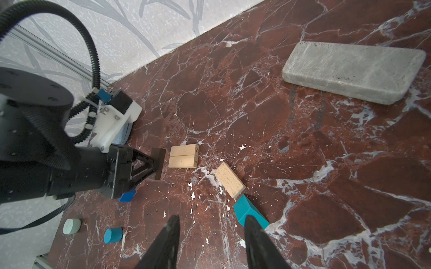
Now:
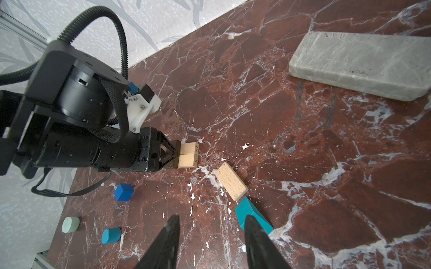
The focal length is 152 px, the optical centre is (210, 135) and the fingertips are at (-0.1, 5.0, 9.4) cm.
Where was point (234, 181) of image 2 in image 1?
[232, 179]
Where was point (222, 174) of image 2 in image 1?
[221, 174]
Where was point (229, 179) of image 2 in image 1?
[228, 178]
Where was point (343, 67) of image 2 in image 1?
[330, 74]
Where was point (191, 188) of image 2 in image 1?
[191, 188]
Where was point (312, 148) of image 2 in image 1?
[304, 148]
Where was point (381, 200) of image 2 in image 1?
[366, 194]
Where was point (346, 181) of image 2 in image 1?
[335, 178]
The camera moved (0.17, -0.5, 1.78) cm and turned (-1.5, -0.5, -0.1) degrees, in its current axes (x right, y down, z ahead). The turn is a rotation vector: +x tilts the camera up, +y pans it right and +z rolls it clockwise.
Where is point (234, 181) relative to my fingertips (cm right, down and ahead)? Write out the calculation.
Match in image 1: (232, 179)
Lens distortion: small
Corrected for the turn = (232, 179) rotated by (1.5, 0.5, 0.1) degrees = (233, 175)
Parallax in y = 175 - 181 = -6 px, too small to triangulate
Estimated depth ~ 26.3 cm
Right of the camera ~ 4.2 cm
Down from the camera ~ 7.4 cm
From the fingertips = (right, down, depth) - fingertips = (4.2, 7.4, 26.3) - (-0.1, 5.0, 9.4) = (4.3, 2.4, 16.9) cm
Between the fingers? no
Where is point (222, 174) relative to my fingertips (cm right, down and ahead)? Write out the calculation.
Match in image 1: (221, 174)
Lens distortion: small
Corrected for the turn = (221, 174) rotated by (1.5, 0.5, 0.1) degrees = (222, 170)
Parallax in y = 170 - 174 = -4 px, too small to triangulate
Estimated depth ~ 27.8 cm
Right of the camera ~ 2.2 cm
Down from the camera ~ 6.7 cm
From the fingertips = (right, down, depth) - fingertips = (2.2, 6.7, 27.8) - (-0.1, 5.0, 9.4) = (2.3, 1.7, 18.4) cm
Between the fingers? no
